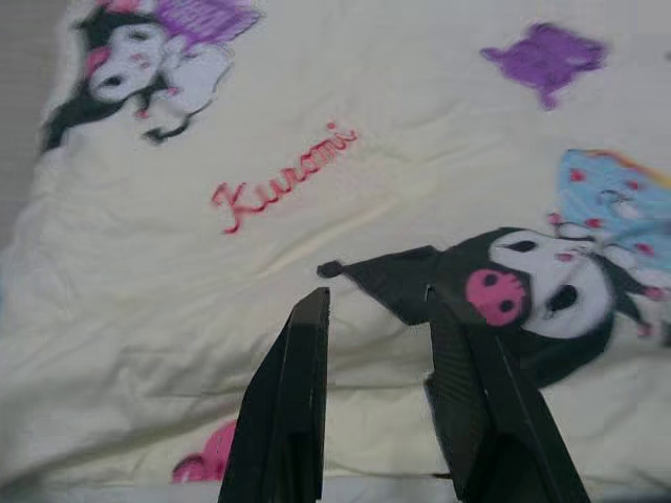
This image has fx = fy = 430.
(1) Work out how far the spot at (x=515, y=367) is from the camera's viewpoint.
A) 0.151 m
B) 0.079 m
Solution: B
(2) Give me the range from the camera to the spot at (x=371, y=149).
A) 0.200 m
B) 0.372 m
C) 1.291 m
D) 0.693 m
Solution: B
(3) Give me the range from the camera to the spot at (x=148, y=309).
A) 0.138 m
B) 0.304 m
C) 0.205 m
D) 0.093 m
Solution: B
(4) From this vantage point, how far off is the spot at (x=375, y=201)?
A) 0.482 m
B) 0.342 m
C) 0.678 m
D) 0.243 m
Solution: B
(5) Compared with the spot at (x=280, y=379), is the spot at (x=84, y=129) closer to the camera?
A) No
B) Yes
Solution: A
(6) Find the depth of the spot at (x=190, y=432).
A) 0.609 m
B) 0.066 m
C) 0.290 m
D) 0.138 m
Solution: C
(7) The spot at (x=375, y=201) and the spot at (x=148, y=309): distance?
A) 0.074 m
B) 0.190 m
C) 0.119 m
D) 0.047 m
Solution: B
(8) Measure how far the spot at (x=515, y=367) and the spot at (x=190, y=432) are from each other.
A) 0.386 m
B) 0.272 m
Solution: B
